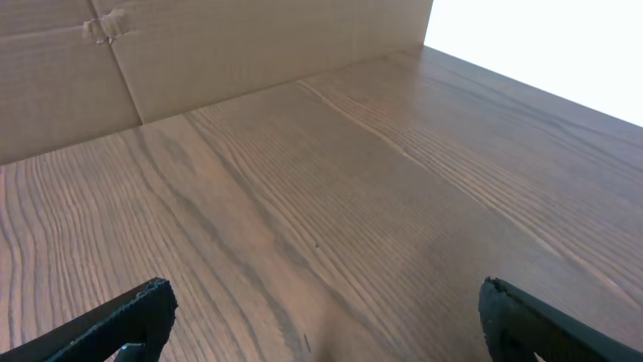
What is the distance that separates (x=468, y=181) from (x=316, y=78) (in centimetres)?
32.8

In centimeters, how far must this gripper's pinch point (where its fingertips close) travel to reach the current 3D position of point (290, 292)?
18.3

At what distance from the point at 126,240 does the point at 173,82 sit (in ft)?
0.814

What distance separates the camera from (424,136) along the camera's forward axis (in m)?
0.447

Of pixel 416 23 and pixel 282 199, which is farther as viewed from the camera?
pixel 416 23

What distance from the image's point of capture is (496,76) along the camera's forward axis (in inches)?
24.07

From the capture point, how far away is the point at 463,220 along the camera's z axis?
0.331 metres

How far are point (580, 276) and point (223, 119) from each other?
0.448 meters

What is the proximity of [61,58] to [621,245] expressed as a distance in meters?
0.620

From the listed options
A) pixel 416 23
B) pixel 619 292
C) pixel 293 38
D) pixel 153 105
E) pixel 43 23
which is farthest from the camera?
pixel 416 23

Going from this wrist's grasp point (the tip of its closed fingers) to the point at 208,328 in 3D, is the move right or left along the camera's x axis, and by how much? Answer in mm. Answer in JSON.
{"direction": "left", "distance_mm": 85}

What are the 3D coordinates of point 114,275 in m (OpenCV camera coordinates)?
(-0.178, 0.079, 0.275)

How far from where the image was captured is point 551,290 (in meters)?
0.273

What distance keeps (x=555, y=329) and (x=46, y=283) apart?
0.345m

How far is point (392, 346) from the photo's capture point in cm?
23.6

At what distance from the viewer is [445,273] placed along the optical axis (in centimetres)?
28.4

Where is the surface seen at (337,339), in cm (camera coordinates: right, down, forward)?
(1.0, 11.6, 24.0)

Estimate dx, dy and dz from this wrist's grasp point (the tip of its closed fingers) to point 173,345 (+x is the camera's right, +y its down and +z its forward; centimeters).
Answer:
(-10.8, 8.4, 13.8)

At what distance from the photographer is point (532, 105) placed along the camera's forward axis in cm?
53.0

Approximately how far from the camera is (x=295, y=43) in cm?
53.7

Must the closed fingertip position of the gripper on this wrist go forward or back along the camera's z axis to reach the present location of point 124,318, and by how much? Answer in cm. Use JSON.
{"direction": "back", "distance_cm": 2.2}

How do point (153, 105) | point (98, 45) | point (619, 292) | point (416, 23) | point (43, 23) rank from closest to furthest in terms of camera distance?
point (619, 292) < point (43, 23) < point (98, 45) < point (153, 105) < point (416, 23)

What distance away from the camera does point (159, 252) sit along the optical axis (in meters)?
0.293

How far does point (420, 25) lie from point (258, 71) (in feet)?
1.273

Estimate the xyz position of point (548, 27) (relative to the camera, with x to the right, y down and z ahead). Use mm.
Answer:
(371, -255, 535)

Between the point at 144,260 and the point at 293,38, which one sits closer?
the point at 144,260
